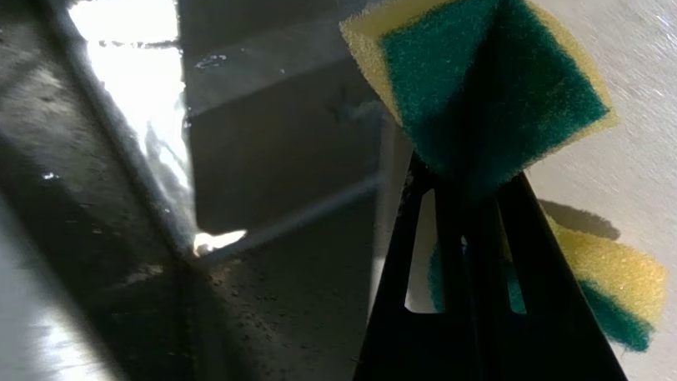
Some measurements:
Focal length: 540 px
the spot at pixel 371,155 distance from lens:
45.2 cm.
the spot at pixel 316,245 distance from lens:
41.9 cm.
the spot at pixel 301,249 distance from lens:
41.9 cm.
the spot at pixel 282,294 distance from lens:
38.6 cm.
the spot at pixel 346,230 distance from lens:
42.6 cm.
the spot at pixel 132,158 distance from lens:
39.0 cm.
